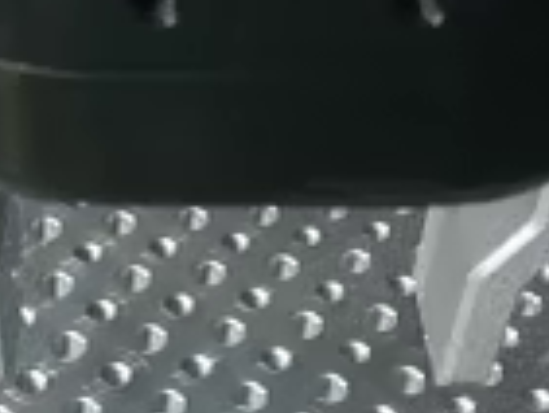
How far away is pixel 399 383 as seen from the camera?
0.292m

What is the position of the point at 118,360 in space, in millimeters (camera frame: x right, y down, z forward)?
(-37, 37, 277)

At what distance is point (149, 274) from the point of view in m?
0.299

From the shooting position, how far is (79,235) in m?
0.304

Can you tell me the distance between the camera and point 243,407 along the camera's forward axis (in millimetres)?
279

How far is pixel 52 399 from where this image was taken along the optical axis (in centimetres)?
26.6

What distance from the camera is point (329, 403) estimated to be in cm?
27.9

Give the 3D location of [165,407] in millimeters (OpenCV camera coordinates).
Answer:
(-25, 47, 273)

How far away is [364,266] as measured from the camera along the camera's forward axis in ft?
1.040

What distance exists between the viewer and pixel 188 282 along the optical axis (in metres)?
0.300

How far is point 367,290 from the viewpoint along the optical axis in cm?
30.9
